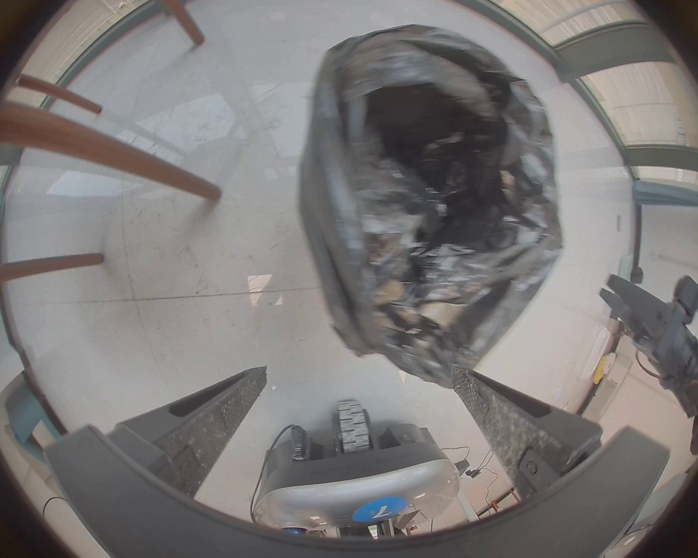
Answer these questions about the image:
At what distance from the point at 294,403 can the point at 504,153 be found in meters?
0.56

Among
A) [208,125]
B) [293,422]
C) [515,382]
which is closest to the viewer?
[208,125]

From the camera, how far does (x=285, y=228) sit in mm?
332

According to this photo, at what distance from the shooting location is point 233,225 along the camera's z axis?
1.031 feet

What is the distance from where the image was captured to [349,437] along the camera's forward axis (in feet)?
1.02

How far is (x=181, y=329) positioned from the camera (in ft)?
1.09

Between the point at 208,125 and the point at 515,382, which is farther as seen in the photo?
the point at 515,382

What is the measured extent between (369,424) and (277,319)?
28.3cm

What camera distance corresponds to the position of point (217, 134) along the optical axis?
26.7 centimetres

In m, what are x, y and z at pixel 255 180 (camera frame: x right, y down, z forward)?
(-0.165, -0.172, 0.303)

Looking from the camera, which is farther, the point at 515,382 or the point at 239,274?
the point at 515,382

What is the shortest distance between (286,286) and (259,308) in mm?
70

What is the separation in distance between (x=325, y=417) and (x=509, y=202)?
1.786 ft

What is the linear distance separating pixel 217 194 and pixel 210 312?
0.23 metres

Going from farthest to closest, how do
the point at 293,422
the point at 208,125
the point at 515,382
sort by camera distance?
the point at 515,382 → the point at 293,422 → the point at 208,125

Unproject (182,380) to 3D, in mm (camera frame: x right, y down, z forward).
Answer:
(-402, 246, 352)

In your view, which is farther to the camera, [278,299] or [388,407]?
[388,407]

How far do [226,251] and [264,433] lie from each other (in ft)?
1.51

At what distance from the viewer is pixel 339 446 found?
0.994 ft

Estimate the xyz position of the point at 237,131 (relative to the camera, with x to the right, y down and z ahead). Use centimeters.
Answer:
(-20.3, -26.7, 27.3)

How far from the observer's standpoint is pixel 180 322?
32.9cm

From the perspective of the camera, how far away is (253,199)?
1.020ft

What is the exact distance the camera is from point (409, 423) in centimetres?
47.0
